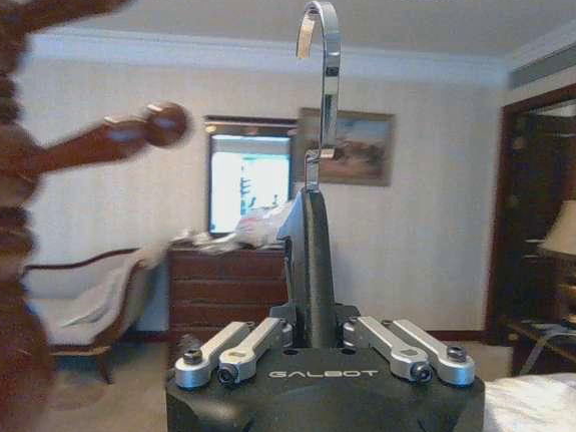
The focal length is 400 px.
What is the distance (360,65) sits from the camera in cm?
332.8

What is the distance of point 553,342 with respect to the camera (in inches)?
80.77

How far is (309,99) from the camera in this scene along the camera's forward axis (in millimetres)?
3313

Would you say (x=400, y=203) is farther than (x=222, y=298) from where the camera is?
Yes

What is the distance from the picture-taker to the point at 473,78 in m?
3.422

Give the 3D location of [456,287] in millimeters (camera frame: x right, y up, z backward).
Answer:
(1529, -647, -3553)

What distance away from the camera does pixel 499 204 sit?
134.25 inches

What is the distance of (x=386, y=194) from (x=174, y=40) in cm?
215.1

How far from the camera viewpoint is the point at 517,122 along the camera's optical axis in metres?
3.343

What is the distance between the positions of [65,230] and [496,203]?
11.964 feet

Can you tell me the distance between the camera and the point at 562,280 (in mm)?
2323

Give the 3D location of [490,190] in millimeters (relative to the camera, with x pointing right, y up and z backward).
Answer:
(1810, 224, -3509)

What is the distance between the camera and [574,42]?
266.4 cm

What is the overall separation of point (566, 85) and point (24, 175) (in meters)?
3.347

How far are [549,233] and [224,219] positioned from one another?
259.2cm

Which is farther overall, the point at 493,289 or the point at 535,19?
the point at 493,289
